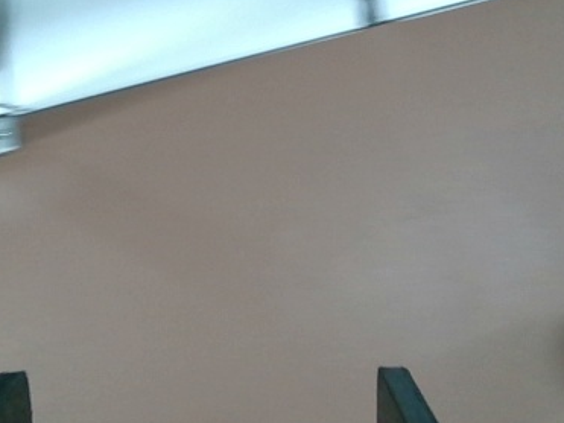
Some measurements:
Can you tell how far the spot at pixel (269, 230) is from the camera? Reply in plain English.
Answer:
The distance between the lens and the spot at pixel (269, 230) is 0.602 m.
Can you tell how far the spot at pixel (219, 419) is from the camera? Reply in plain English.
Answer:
The distance between the lens and the spot at pixel (219, 419) is 0.563 m.
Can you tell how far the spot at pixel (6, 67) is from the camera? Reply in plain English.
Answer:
The distance between the lens and the spot at pixel (6, 67) is 0.643 m.
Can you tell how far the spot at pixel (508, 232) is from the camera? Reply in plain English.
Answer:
The distance between the lens and the spot at pixel (508, 232) is 0.601 m.
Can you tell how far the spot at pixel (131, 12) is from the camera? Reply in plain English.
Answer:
The distance between the lens and the spot at pixel (131, 12) is 0.657 m.
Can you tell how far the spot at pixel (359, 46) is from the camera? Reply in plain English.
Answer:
The distance between the lens and the spot at pixel (359, 46) is 0.645 m.
